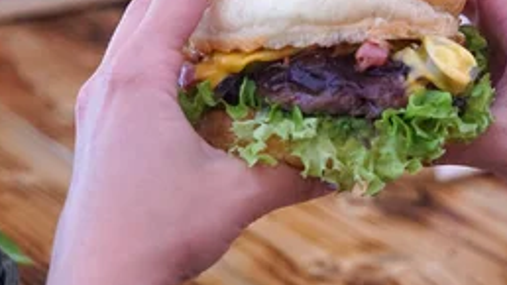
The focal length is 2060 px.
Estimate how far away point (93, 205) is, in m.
0.750
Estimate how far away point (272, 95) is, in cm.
85.2
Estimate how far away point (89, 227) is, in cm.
74.8
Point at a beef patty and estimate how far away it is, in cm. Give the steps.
Pixel: (325, 85)
Endpoints: (223, 81), (405, 91)
Size in pixels = √((405 − 223)² + (91 − 81)²) = 182 px
True size ≈ 7.6 cm
Distance from the camera = focal length × true size / size in pixels = 2060 × 7.6 / 182 = 86.0 cm
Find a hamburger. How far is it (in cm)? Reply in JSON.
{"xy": [337, 42], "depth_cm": 85.8}
